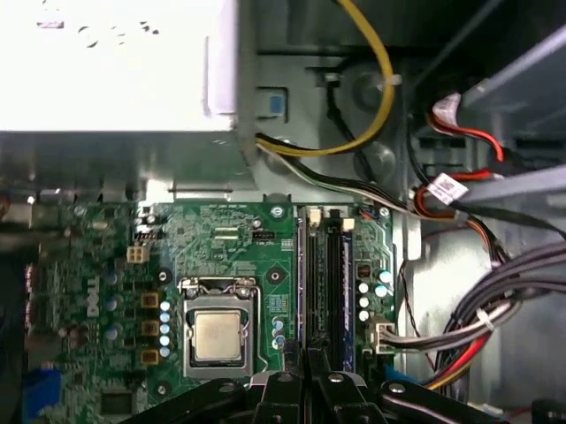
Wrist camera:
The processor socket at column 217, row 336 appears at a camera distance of 23 cm.
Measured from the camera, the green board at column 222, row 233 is 24 cm away.
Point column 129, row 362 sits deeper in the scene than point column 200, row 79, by 13 cm.
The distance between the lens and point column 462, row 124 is 20 cm.
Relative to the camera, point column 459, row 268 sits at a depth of 25 cm.
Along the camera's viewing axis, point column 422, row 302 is 25 cm out.
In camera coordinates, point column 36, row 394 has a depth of 21 cm.
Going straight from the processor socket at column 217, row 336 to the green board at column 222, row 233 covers 7 cm.
